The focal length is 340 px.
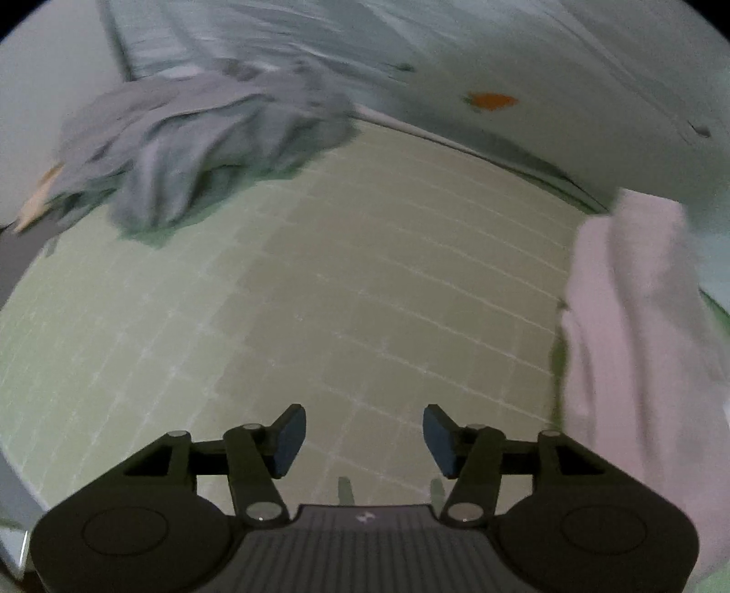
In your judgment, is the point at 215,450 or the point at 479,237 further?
the point at 479,237

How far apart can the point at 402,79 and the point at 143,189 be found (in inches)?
14.19

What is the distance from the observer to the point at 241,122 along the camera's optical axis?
34.5 cm

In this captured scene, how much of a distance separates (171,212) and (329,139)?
22.2cm

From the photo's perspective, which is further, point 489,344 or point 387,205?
point 387,205

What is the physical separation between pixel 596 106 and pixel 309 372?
444 mm

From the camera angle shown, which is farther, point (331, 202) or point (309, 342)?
point (331, 202)

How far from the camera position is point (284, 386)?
267mm

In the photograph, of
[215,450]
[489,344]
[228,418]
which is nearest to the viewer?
[215,450]

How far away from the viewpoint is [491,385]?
10.99 inches

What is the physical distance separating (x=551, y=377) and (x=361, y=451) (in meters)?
0.188

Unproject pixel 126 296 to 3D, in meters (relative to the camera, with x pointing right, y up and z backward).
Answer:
(-0.240, 0.030, -0.291)

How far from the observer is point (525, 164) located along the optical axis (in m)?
0.411

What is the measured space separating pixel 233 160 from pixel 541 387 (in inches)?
16.32

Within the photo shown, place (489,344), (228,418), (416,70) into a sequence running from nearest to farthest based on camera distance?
1. (228,418)
2. (489,344)
3. (416,70)

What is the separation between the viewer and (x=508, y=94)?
1.061 ft

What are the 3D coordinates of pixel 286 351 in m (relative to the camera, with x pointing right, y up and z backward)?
(-0.062, -0.021, -0.282)

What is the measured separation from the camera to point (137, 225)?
0.329 metres

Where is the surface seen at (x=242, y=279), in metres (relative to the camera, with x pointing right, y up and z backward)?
(-0.112, 0.045, -0.311)

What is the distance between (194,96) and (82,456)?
1.376 ft

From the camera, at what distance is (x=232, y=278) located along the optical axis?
1.020ft

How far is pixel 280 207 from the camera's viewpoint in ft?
1.174

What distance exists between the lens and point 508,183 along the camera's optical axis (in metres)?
0.414
